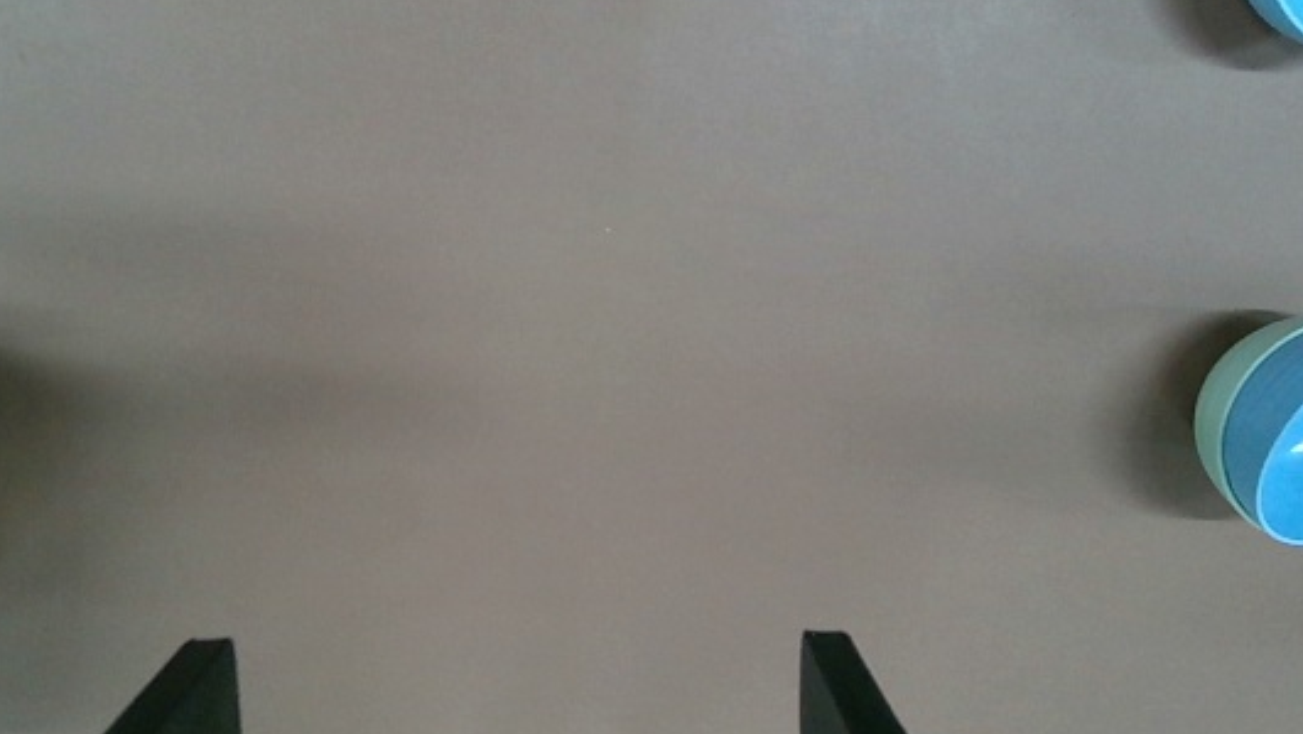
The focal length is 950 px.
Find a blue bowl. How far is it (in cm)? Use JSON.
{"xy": [1294, 418], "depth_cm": 48.4}
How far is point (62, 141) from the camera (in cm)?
50.2
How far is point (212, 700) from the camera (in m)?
0.140
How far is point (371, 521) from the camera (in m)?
0.561
